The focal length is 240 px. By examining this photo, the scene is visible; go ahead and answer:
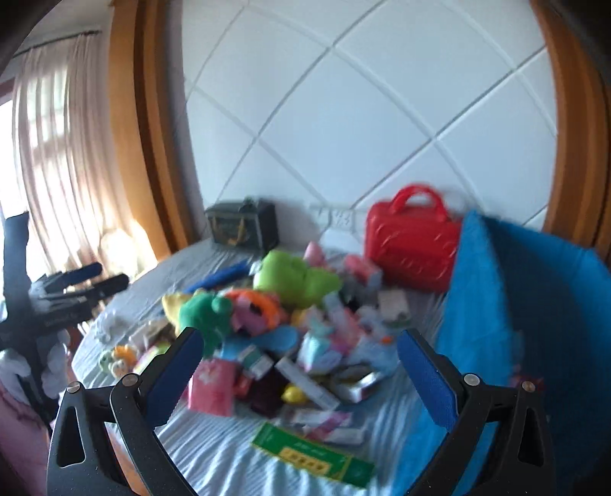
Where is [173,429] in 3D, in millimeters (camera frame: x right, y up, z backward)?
(-266, -350, -332)

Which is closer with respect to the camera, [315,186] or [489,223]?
[489,223]

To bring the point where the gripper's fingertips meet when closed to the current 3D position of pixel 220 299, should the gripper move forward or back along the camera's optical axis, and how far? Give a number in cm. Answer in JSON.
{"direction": "forward", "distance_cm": 28.6}

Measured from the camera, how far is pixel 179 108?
2.636 feet

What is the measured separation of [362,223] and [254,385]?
2.057 feet

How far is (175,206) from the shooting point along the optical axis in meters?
0.986

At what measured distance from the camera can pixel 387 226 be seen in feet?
1.999

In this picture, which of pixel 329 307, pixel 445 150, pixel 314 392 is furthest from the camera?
pixel 445 150

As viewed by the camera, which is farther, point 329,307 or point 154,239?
point 154,239

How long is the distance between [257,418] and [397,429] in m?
0.268

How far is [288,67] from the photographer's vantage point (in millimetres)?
596

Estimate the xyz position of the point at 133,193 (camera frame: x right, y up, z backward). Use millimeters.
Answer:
(-916, 356, -997)

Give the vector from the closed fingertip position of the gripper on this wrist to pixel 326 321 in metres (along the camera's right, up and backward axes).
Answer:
(0.045, -0.090, -0.337)

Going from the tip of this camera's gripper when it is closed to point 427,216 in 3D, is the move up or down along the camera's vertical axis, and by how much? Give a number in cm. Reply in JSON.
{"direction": "up", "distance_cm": 15.0}

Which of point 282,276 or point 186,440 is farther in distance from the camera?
point 282,276

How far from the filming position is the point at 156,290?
75.9 cm

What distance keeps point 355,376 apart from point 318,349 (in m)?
0.100

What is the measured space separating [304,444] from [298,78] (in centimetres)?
94.8

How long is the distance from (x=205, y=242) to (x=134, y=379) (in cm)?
109.2

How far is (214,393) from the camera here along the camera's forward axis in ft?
1.192

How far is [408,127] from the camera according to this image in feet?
1.914

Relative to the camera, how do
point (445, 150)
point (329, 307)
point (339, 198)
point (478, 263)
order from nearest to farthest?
point (478, 263) < point (329, 307) < point (445, 150) < point (339, 198)

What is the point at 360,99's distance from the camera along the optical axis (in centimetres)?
59.0

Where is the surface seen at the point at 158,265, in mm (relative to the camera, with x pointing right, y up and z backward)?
(-649, -29, -915)

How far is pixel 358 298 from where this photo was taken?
60.0 centimetres

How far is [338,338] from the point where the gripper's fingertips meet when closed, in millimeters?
329

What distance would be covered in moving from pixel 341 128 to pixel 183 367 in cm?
76.3
